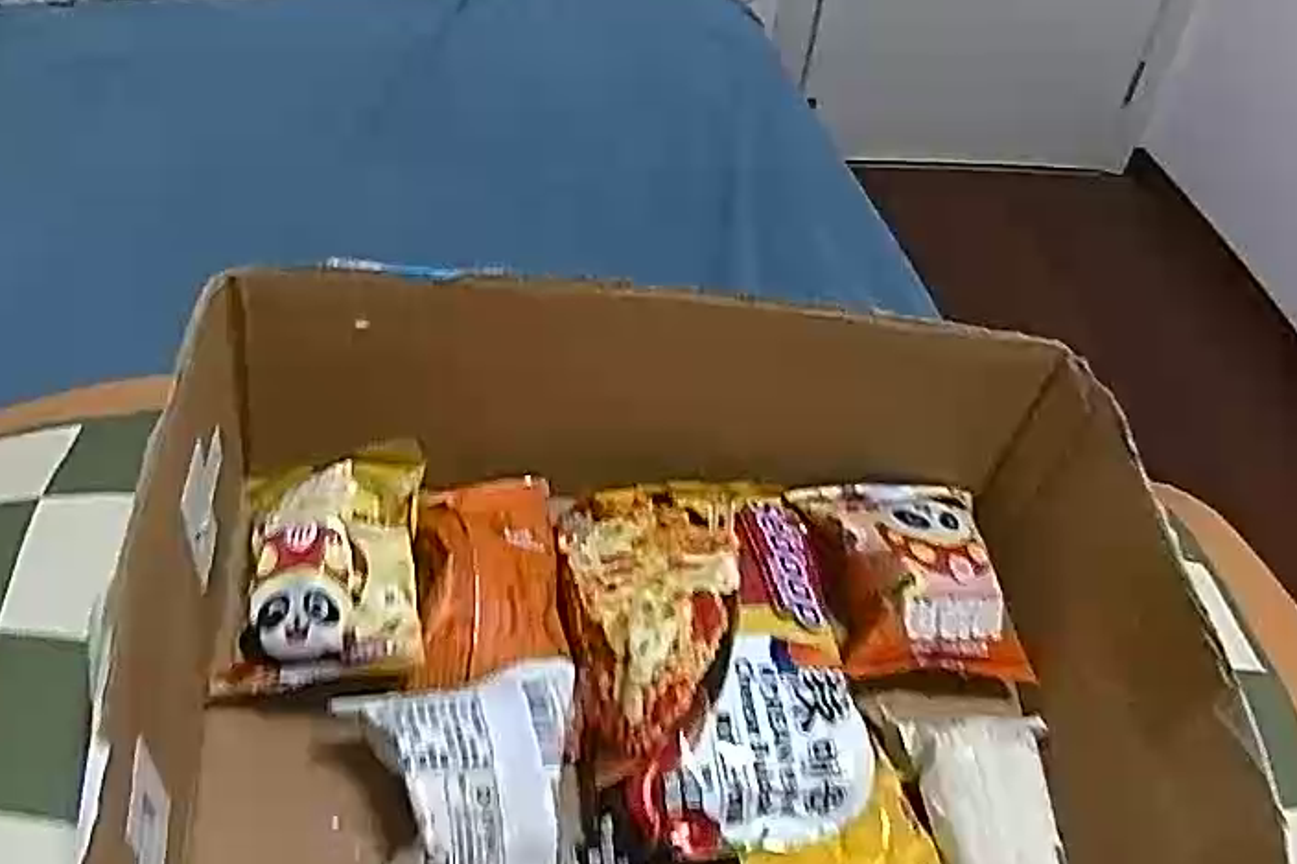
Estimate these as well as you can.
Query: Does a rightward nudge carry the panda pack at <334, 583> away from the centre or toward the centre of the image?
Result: Toward the centre
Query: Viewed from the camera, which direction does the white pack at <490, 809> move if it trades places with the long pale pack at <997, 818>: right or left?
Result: Right
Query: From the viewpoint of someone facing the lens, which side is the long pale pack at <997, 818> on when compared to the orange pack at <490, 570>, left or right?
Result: Left
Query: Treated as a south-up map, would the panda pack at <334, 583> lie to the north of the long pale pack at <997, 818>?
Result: No
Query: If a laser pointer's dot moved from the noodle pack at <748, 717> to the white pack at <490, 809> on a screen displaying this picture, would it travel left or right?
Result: Left
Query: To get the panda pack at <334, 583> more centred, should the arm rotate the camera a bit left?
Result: Yes
